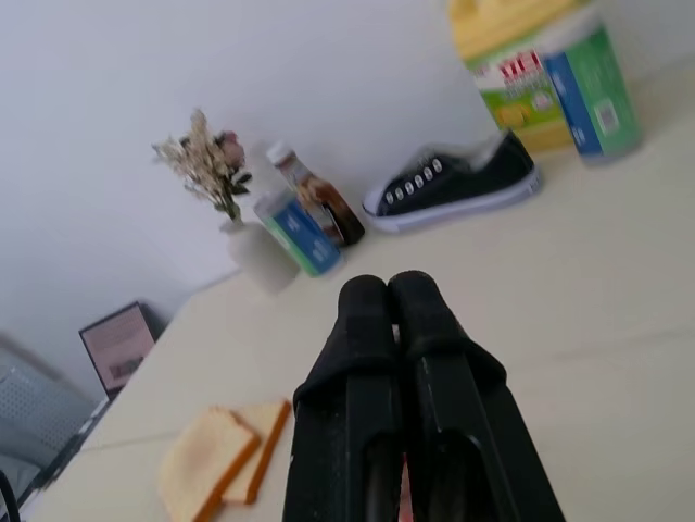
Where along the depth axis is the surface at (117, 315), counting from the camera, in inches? I'd say 45.0 inches.
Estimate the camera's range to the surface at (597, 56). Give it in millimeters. 394 millimeters from the camera.
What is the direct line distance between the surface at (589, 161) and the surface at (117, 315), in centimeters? approx 113.6 centimeters
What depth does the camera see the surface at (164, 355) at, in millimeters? 838 millimeters, roughly.
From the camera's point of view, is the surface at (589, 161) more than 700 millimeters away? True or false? False
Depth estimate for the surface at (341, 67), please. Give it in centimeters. 61.7 centimeters, roughly.
